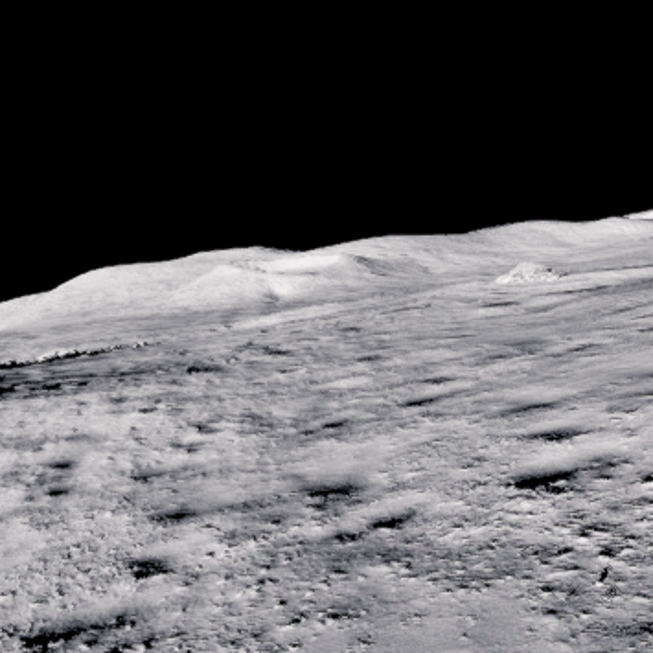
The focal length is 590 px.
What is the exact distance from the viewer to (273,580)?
435 centimetres

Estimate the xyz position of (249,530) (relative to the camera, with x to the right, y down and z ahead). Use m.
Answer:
(-0.75, 2.02, 5.56)

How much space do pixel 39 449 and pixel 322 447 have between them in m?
6.08

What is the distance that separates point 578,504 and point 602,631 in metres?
1.60

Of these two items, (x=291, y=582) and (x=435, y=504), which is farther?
(x=435, y=504)

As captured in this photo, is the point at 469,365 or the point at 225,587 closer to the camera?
the point at 225,587

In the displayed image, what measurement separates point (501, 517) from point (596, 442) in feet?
4.84

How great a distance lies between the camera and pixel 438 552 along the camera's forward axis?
4119 mm

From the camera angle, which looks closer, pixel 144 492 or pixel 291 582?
pixel 291 582

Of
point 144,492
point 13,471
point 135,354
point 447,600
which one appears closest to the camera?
point 447,600

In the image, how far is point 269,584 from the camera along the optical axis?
4.30 m

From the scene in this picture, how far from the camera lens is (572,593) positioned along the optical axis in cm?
312

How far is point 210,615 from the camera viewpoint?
159 inches

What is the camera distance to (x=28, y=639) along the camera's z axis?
451cm

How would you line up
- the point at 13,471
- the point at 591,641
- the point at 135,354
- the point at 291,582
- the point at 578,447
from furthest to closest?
the point at 135,354, the point at 13,471, the point at 578,447, the point at 291,582, the point at 591,641

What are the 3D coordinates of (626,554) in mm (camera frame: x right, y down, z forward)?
(1910, 1455, 3412)

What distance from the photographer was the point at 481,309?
16994 millimetres

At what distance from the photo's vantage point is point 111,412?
12623 millimetres

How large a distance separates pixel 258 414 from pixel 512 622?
790cm

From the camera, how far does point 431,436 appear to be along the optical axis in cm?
689

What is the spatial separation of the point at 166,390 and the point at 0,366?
22.8m

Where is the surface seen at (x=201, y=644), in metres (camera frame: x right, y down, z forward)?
(-0.82, 2.10, 3.63)

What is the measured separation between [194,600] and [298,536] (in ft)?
3.70
